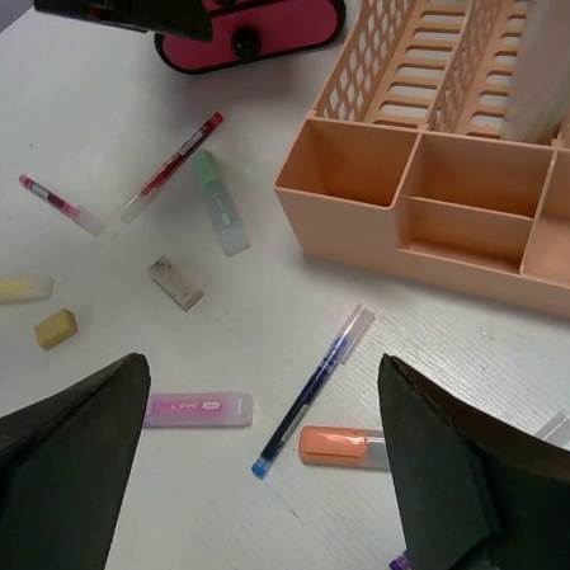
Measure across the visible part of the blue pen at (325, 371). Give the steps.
Physical size ≈ 14.3 cm
Edge pixels: (256, 476), (367, 309)
Size in the image = √((367 − 256)² + (476 − 309)²) = 201 px
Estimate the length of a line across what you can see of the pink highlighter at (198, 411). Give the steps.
Physical size ≈ 2.3 cm
Edge pixels: (198, 394), (198, 425)
Size in the image = 425 − 394 = 31 px
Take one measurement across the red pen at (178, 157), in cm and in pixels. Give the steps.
Physical size ≈ 14.4 cm
Edge pixels: (122, 220), (219, 113)
Size in the image = √((219 − 122)² + (220 − 113)²) = 144 px
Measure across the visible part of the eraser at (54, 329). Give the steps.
Physical size ≈ 3.7 cm
Edge pixels: (38, 340), (74, 318)
Size in the image = √((74 − 38)² + (340 − 318)²) = 42 px
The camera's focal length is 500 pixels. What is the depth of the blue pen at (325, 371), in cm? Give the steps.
Depth = focal length × physical size ÷ size in the image = 500 × 14.3 ÷ 201 = 35.6 cm
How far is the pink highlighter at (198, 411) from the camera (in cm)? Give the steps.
Depth = focal length × physical size ÷ size in the image = 500 × 2.3 ÷ 31 = 37.1 cm
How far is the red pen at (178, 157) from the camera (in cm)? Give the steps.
Depth = focal length × physical size ÷ size in the image = 500 × 14.4 ÷ 144 = 50.0 cm
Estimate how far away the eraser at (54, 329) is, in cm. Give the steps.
Depth = focal length × physical size ÷ size in the image = 500 × 3.7 ÷ 42 = 44.0 cm
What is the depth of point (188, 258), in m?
0.44
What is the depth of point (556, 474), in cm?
6.5
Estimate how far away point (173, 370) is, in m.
0.39
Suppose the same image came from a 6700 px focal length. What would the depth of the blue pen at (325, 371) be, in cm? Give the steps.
Depth = focal length × physical size ÷ size in the image = 6700 × 14.3 ÷ 201 = 476.7 cm
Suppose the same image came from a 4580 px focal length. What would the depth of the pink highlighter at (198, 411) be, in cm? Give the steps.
Depth = focal length × physical size ÷ size in the image = 4580 × 2.3 ÷ 31 = 339.8 cm
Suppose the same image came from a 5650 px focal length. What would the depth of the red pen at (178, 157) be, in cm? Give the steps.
Depth = focal length × physical size ÷ size in the image = 5650 × 14.4 ÷ 144 = 565.0 cm
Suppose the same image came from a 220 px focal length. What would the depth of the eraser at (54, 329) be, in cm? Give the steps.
Depth = focal length × physical size ÷ size in the image = 220 × 3.7 ÷ 42 = 19.4 cm
